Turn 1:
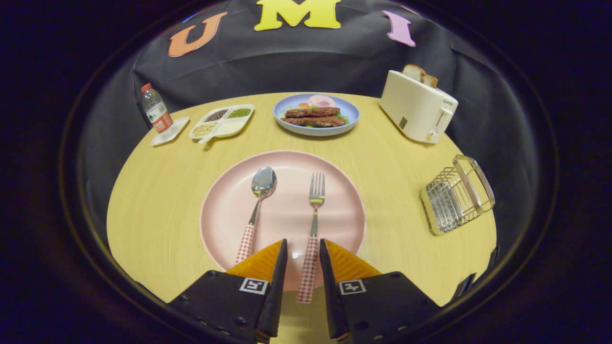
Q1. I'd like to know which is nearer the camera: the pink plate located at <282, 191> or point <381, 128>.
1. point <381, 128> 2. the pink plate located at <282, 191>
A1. 2

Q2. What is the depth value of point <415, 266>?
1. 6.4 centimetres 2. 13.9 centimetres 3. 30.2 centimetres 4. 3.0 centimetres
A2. 2

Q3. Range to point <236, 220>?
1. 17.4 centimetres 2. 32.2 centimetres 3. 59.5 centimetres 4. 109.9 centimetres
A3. 1

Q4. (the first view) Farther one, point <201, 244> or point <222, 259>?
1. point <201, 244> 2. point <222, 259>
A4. 1

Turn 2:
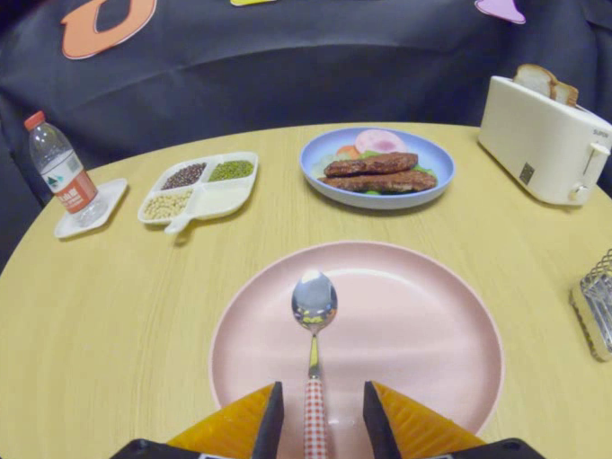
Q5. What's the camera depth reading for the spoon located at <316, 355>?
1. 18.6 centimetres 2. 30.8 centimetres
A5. 1

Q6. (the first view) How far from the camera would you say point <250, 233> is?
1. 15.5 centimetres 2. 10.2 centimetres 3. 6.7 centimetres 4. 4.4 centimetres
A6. 1

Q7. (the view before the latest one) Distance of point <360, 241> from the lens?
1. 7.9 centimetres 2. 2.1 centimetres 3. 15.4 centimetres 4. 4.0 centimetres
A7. 3

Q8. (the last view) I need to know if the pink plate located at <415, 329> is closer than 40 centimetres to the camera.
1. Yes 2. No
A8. 1

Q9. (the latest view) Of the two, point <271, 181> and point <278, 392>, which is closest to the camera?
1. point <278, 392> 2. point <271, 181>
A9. 1

